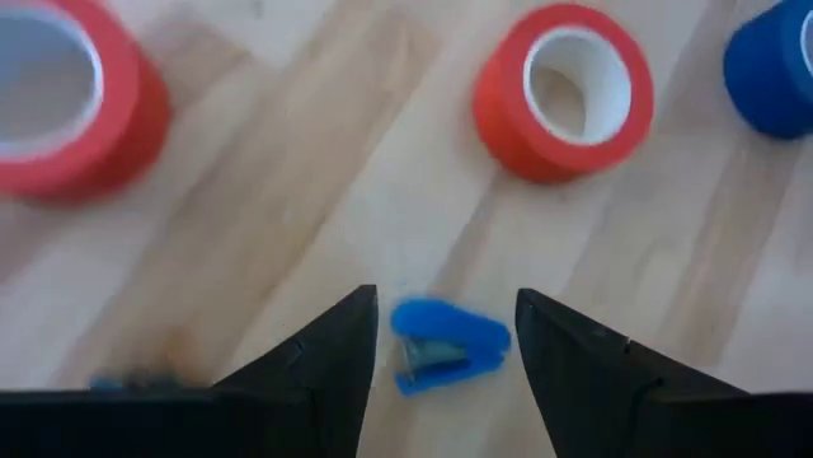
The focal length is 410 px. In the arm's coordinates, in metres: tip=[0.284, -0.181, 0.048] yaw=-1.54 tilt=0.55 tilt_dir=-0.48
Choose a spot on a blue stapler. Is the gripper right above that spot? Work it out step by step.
Blue stapler: at (455, 341)
Spot straight below the gripper: (413, 300)
Gap right in the image ≈ 0.013 m
Gap up in the image ≈ -0.013 m
Image right, in the arm's axes = (cos(yaw), sin(yaw)) = (cos(-1.54), sin(-1.54)) = (0.031, -1.000)
Image up, in the arm's axes = (-sin(yaw), cos(yaw)) = (1.000, 0.031)
Move = gap right × image right + gap up × image up = 0.013 × (0.031, -1.000) + (-0.013) × (1.000, 0.031) = (-0.013, -0.013) m
New position = tip + move = (0.284, -0.181) + (-0.013, -0.013) = (0.271, -0.194) m
Length of the move = √((-0.013)² + (-0.013)²) = 0.018 m
Lined up (within 0.02 m)? 0.018 < 0.02, so yes
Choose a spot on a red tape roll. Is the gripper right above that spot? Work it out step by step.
Red tape roll: at (565, 38)
Spot straight below the gripper: (413, 300)
Gap right in the image ≈ 0.053 m
Gap up in the image ≈ 0.093 m
Image right, in the arm's axes = (cos(yaw), sin(yaw)) = (cos(-1.54), sin(-1.54)) = (0.031, -1.000)
Image up, in the arm's axes = (-sin(yaw), cos(yaw)) = (1.000, 0.031)
Move = gap right × image right + gap up × image up = 0.053 × (0.031, -1.000) + 0.093 × (1.000, 0.031) = (0.095, -0.050) m
New position = tip + move = (0.284, -0.181) + (0.095, -0.050) = (0.379, -0.231) m
Length of the move = √(0.095² + (-0.050)²) = 0.107 m
Lined up (within 0.02 m)? 0.107 ≥ 0.02, so no
